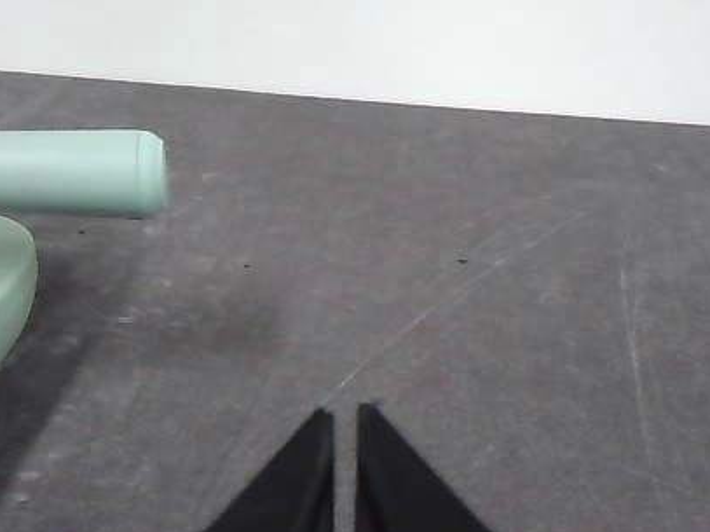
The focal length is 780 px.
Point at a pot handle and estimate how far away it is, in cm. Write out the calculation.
Pixel: (81, 173)
Edge pixels: (42, 131), (42, 210)
Apparent size = 210 - 131 = 79 px
True size ≈ 2.8 cm
Distance from the camera = focal length · true size / apparent size = 780 · 2.8 / 79 = 27.6 cm
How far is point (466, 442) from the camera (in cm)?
33.1
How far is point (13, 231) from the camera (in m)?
0.34
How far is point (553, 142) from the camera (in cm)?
66.4
